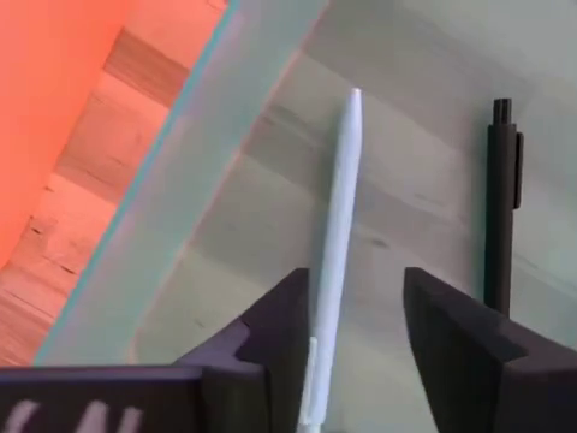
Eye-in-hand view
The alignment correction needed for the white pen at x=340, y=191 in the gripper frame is 0.005 m left and 0.012 m up.
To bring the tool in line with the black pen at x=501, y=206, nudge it right.
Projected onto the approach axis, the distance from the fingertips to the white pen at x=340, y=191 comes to 0.049 m.
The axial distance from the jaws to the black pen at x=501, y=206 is 0.048 m.
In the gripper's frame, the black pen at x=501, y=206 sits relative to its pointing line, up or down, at 0.007 m up.
